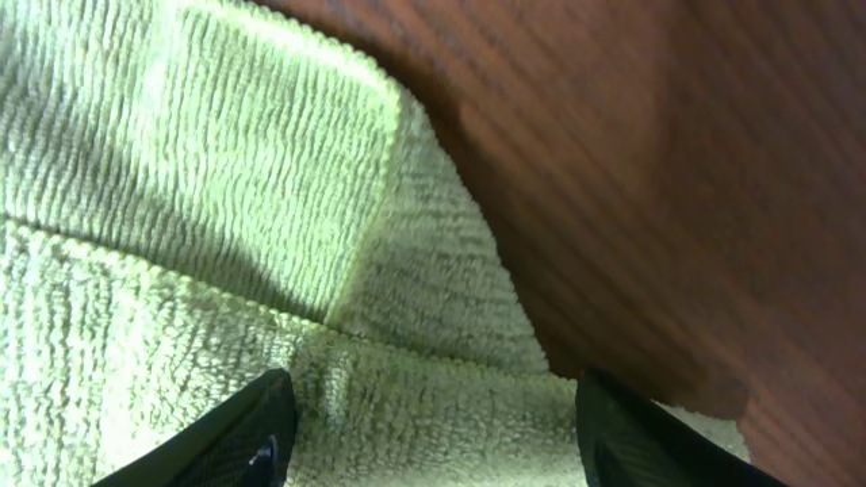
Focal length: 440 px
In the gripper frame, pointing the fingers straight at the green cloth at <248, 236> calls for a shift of 3.9 cm left and 3.2 cm up.
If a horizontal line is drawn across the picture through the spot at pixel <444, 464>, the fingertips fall above it.
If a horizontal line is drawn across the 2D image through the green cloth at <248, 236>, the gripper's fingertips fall below it.
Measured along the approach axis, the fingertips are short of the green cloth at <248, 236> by 1.5 cm.
